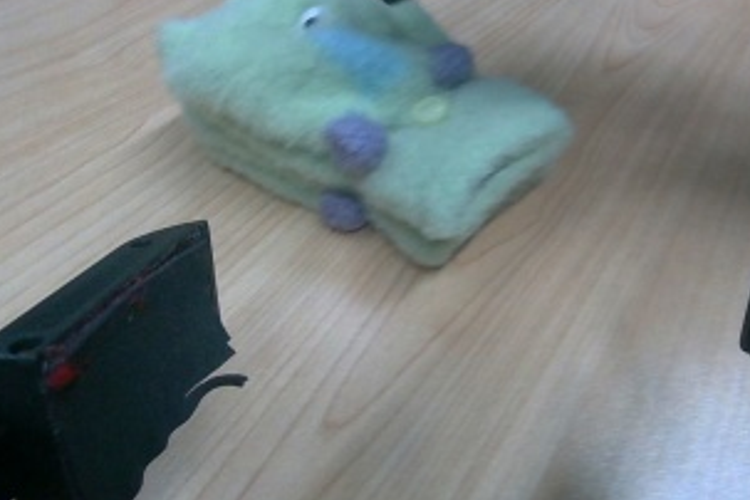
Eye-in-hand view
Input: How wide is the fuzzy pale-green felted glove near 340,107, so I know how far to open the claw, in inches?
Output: 4.0 inches
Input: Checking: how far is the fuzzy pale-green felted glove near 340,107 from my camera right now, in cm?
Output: 15.4 centimeters
